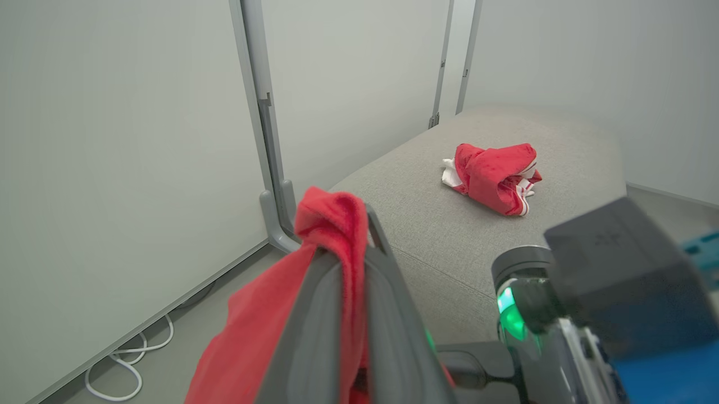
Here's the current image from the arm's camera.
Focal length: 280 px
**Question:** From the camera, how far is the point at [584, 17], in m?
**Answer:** About 0.98 meters.

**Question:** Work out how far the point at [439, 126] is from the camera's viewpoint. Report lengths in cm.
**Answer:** About 95 centimeters.

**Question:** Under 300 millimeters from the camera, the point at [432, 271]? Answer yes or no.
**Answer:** No.

